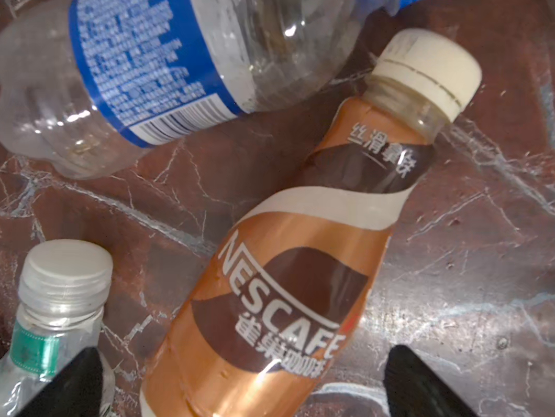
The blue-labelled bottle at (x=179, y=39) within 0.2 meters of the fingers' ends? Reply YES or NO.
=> YES.
